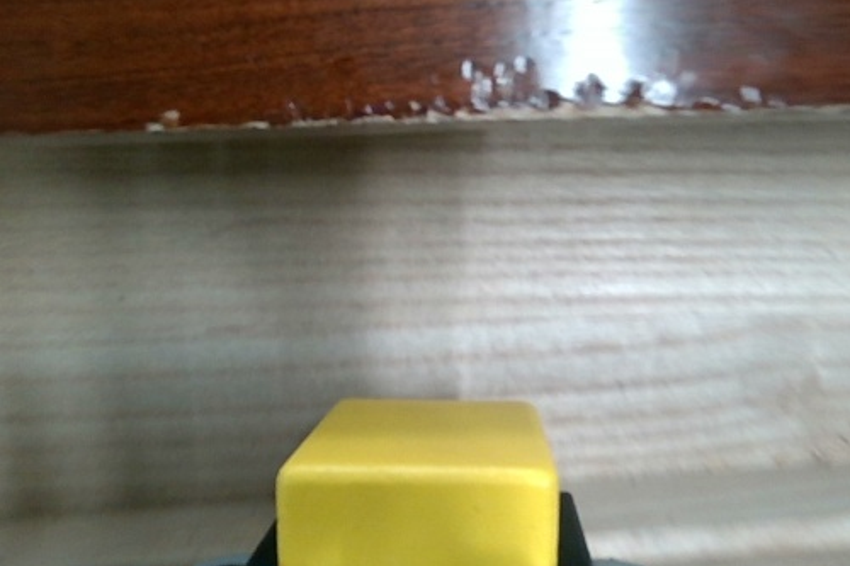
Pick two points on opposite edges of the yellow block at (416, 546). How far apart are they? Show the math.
Real span ≈ 5.0 cm
Endpoints: (279, 546), (556, 546)
Span in pixels = 556 - 279 = 277 px
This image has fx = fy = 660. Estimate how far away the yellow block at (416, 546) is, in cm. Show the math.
Distance = focal length * real span / span in pixels = 660 * 5.0 / 277 = 11.9 cm
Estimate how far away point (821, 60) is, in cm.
12.7
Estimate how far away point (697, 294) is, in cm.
21.8
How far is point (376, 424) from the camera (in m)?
0.142
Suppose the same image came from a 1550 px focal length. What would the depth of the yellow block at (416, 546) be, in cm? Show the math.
Distance = focal length * real span / span in pixels = 1550 * 5.0 / 277 = 28.0 cm
